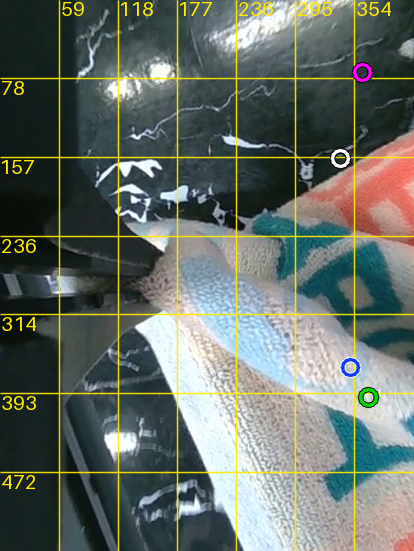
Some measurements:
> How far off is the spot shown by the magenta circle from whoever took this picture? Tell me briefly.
Its depth is about 19.4 cm.
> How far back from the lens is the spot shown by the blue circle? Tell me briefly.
11.7 cm, roughly.
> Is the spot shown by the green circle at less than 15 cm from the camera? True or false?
true
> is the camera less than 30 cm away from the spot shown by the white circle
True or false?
true
